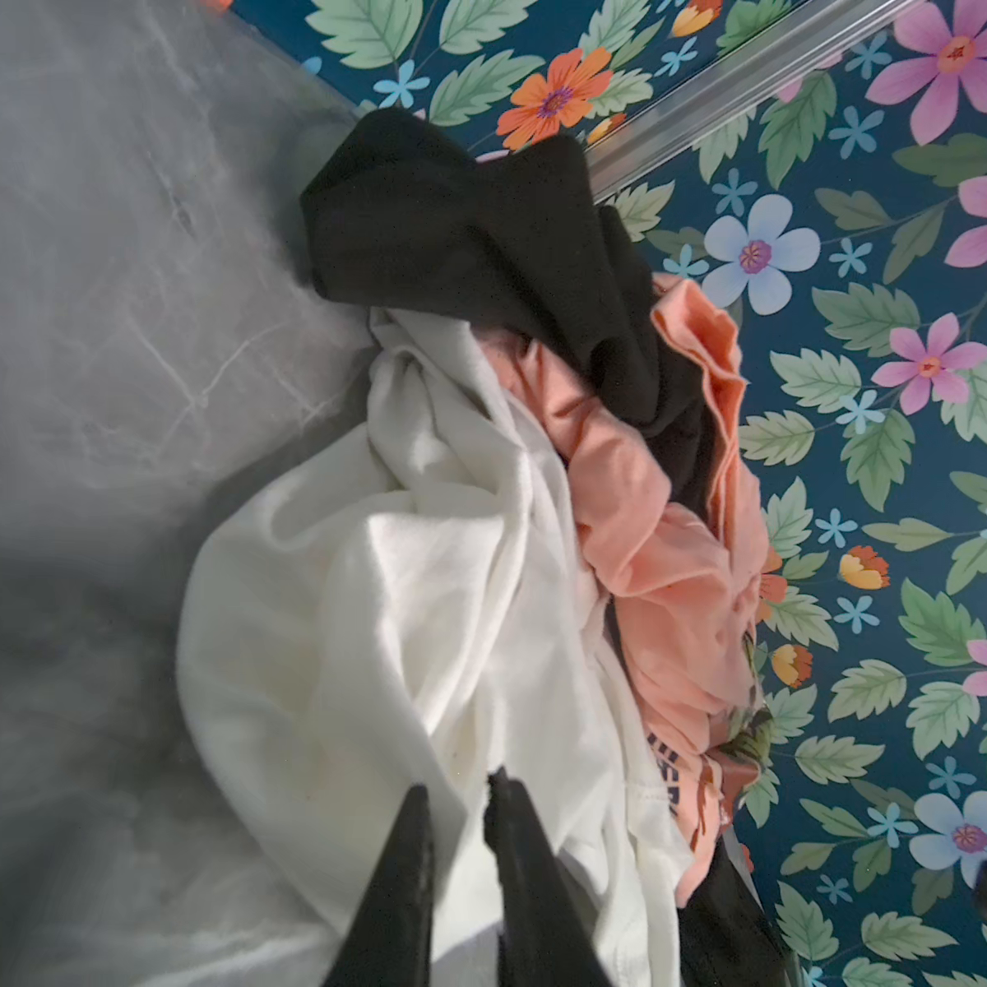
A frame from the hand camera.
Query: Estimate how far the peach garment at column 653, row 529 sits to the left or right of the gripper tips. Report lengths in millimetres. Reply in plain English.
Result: The side offset from the fingertips to the peach garment at column 653, row 529 works out to 64 mm to the right.
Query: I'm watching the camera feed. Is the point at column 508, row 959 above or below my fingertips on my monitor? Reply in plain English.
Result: The point at column 508, row 959 appears below the fingertips in the photo.
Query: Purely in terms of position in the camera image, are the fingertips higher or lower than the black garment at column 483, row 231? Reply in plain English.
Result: The fingertips are lower in the camera image.
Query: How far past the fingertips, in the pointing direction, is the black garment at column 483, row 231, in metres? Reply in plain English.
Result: Only counting the approach direction, the black garment at column 483, row 231 is forward of the fingertip plane by 0.115 m.
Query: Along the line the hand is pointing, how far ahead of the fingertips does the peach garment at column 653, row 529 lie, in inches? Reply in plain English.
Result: The axial distance from the jaws to the peach garment at column 653, row 529 is 4.0 in.
